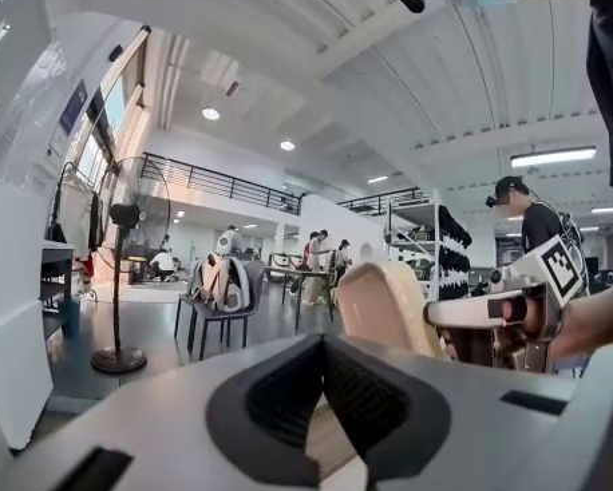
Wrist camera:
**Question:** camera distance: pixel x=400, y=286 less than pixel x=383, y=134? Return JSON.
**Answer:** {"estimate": true}

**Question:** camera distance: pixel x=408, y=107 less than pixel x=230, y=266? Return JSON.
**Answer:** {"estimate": false}

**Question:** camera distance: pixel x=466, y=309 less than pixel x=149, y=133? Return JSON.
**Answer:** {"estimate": true}

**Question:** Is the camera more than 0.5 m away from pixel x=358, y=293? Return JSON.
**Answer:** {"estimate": false}

